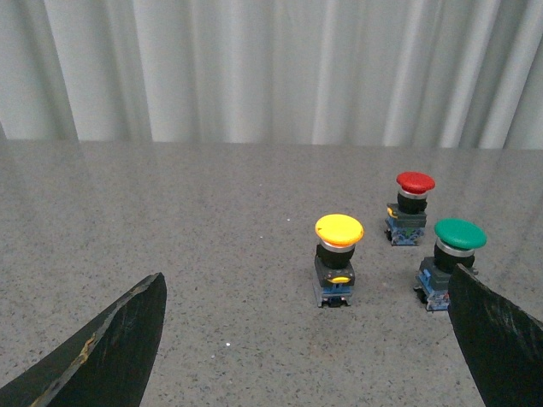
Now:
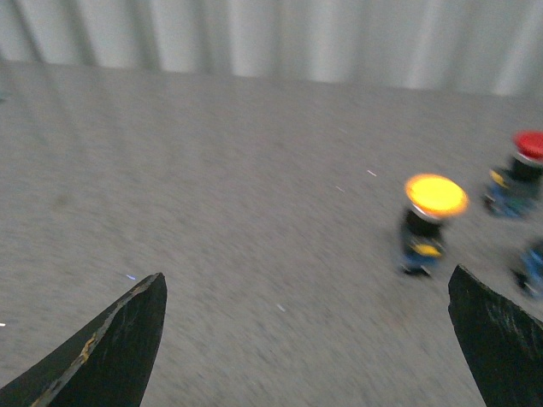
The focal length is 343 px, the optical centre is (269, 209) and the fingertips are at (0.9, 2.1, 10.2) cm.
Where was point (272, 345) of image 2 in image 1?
[206, 395]
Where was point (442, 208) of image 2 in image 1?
[346, 239]
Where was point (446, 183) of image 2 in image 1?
[346, 218]
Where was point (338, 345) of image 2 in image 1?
[271, 383]
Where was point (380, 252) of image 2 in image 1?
[303, 289]
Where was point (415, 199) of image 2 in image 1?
[323, 235]
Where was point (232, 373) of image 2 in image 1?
out of view
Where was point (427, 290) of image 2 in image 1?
[348, 318]
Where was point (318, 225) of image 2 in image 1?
[244, 272]
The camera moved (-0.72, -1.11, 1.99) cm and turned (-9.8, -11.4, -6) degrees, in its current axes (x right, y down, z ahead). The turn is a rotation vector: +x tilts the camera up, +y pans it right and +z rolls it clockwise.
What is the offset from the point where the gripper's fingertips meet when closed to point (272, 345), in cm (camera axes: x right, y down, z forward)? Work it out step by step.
Same point in image 1: (206, 395)
Lens distortion: small
Without the rotation = (206, 395) rotated by (9.8, 11.4, 6) degrees = (263, 319)
Disparity in y = 319 - 345 = -26 px
Pixels from centre = 319 - 209 = 110 px
Depth = (focal length × move down - pixels from centre × move ahead) / disparity = (343 × (-1.11) - 110 × 1.99) / (-26) = (-380.73 - 218.9) / (-26) = -599.63 / (-26) = 23.1 cm
Right of the camera = (x - centre x) × depth / focal length = (272 - 269) × 23.1 / 343 = 0.2 cm
Down from the camera = (y - centre y) × depth / focal length = (345 - 209) × 23.1 / 343 = 9.2 cm
From the fingertips = (right, down, depth) - fingertips = (0.2, 9.2, 23.1) - (0.9, 2.1, 10.2) = (-0.7, 7.1, 12.9) cm
Would closing now pinch that exact spot? no
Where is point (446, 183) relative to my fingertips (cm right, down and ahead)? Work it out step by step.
Same point in image 1: (346, 218)
Lens distortion: small, but there's too little parallax to triangulate reliably
Depth ≈ 25.3 cm
Right of the camera = (x - centre x) × depth / focal length = (446 - 269) × 25.3 / 343 = 13.1 cm
Down from the camera = (y - centre y) × depth / focal length = (183 - 209) × 25.3 / 343 = -1.9 cm
From the fingertips = (right, down, depth) - fingertips = (13.1, -1.9, 25.3) - (0.9, 2.1, 10.2) = (12.2, -4.0, 15.1) cm
Would closing now pinch that exact spot? no
